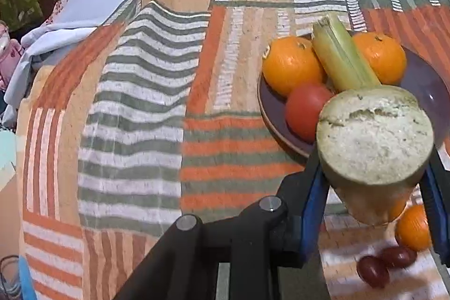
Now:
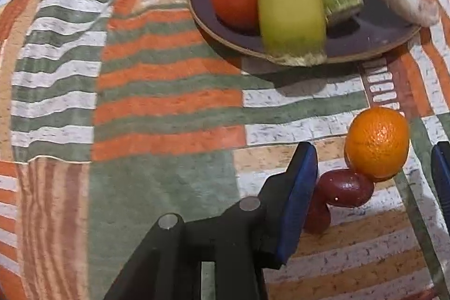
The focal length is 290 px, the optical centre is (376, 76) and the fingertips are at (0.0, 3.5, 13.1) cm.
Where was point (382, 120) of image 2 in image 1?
[422, 213]
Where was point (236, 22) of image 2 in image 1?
[308, 137]
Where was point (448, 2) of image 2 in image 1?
out of view
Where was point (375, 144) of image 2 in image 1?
[419, 229]
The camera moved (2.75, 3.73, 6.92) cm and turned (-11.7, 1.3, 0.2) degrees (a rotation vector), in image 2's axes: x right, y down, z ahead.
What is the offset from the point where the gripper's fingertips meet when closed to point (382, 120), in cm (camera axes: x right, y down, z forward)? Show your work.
Match in image 1: (422, 213)
Lens distortion: too large to triangulate
Estimated depth ≈ 14.2 cm
Right of the camera = (x - centre x) × depth / focal length = (382 - 376) × 14.2 / 290 = 0.3 cm
Down from the camera = (y - centre y) × depth / focal length = (120 - 76) × 14.2 / 290 = 2.2 cm
Offset = (right, down, depth) - fingertips = (0.3, 2.2, 14.2) - (0.0, 3.5, 13.1) = (0.3, -1.3, 1.1) cm
Between the fingers? maybe
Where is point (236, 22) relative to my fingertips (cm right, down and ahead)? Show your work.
Match in image 1: (308, 137)
Lens distortion: too large to triangulate
Estimated depth ≈ 15.9 cm
Right of the camera ≈ -8.5 cm
Down from the camera ≈ -3.3 cm
Offset = (right, down, depth) - fingertips = (-8.5, -3.3, 15.9) - (0.0, 3.5, 13.1) = (-8.5, -6.8, 2.8) cm
Between the fingers? no
